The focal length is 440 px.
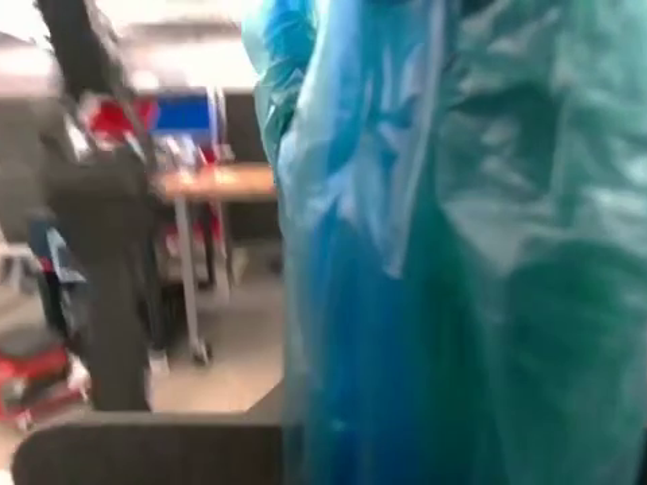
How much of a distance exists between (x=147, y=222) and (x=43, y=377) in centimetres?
209.9

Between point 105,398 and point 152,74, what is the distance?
14.967ft

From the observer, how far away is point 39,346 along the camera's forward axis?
6.322ft

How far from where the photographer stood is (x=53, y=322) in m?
2.327

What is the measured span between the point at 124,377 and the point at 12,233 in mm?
2738

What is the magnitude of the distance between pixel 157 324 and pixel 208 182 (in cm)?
82.2

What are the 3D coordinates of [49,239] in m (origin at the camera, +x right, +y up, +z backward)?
(-1.372, 0.017, -2.152)

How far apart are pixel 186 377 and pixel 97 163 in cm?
213.2

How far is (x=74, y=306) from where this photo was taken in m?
2.375

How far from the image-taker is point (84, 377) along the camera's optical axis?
205.8 cm

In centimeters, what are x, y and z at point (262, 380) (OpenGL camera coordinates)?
(-31.2, -70.2, -220.8)

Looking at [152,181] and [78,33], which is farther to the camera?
[152,181]

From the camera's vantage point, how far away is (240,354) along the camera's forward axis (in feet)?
8.142

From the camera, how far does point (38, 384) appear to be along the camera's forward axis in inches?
77.73

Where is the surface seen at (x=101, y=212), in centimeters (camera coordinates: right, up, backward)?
(-17.8, 2.4, -34.7)

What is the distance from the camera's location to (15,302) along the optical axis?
3.291 meters

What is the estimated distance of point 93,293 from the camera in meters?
0.353

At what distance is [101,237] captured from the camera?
0.349 meters

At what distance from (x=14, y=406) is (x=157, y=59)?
3.467 meters
